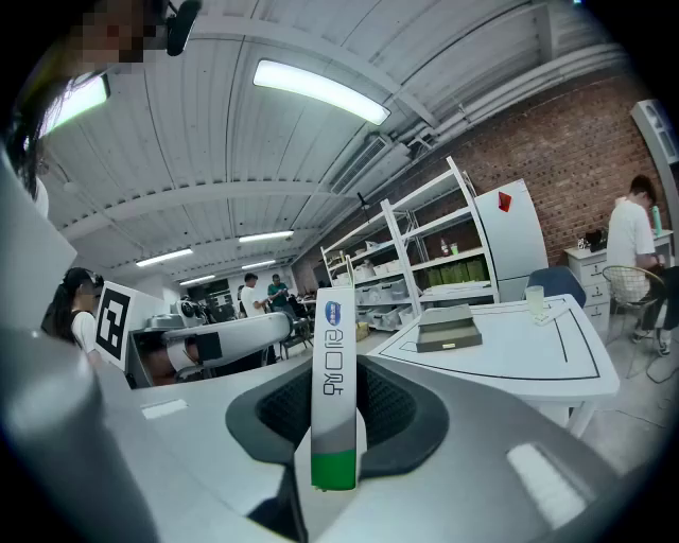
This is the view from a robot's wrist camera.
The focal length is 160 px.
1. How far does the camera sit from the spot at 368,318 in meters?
2.80
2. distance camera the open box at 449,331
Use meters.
0.58
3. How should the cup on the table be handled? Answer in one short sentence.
Grip it gently by its sides and keep it upright so nothing spills.
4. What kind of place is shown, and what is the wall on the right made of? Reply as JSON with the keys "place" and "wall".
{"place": "indoor workshop or lab", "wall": "brick"}
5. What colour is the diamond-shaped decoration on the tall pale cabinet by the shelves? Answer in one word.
Red
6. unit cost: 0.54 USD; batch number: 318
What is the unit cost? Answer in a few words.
0.54 USD
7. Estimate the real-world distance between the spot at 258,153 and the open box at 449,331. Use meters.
2.51
